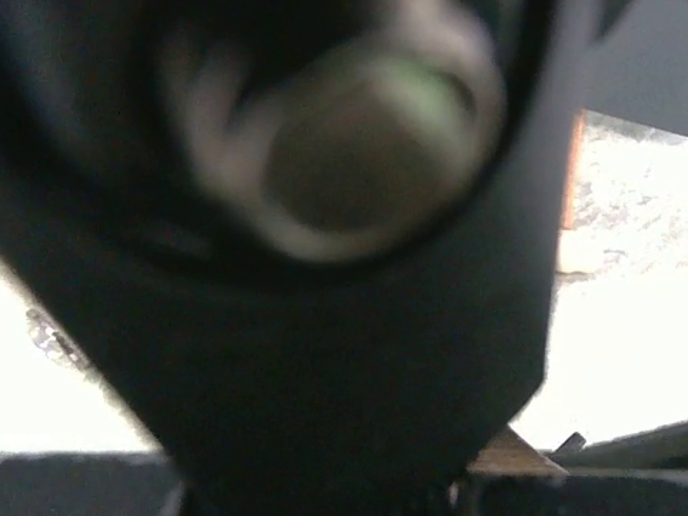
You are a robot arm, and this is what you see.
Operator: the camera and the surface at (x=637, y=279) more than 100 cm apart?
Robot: no
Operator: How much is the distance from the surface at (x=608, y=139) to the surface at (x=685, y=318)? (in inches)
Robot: ~6.6 in
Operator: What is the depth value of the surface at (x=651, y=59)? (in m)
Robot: Estimated at 0.395 m.
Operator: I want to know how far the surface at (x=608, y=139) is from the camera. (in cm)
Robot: Depth: 48.1 cm.
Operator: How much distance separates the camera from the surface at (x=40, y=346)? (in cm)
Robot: Depth: 34.1 cm.
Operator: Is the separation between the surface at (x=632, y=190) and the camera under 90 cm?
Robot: yes
